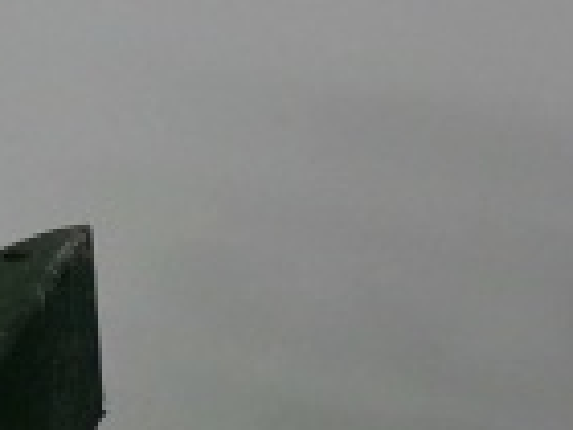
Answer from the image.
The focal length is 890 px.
* **the spot at pixel (42, 243) compared to the spot at pixel (370, 169), nearer:** The spot at pixel (42, 243)
* **camera-to-spot at pixel (272, 337) distance:** 139mm
* **estimated depth of the spot at pixel (198, 227):** 153mm
* **sensor-to-spot at pixel (239, 423) distance:** 131mm
* **the spot at pixel (517, 251) z distance from camera:** 147mm
* **the spot at pixel (263, 280) camera range:** 146mm
